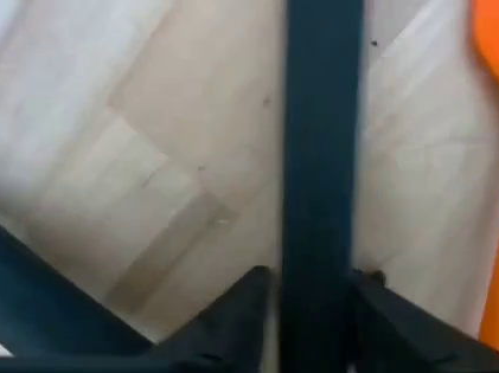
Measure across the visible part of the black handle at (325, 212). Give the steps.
Actual size ≈ 1.5 cm
Edge pixels: (283, 212), (351, 213)
Apparent size = √((351 - 283)² + (213 - 212)²) = 68 px
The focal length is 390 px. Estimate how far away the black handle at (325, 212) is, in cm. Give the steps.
Depth = focal length · actual size / apparent size = 390 · 1.5 / 68 = 8.6 cm
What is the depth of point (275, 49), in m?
0.081
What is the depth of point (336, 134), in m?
0.083
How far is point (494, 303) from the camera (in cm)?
8.8
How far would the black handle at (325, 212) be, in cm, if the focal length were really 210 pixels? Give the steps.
Depth = focal length · actual size / apparent size = 210 · 1.5 / 68 = 4.6 cm
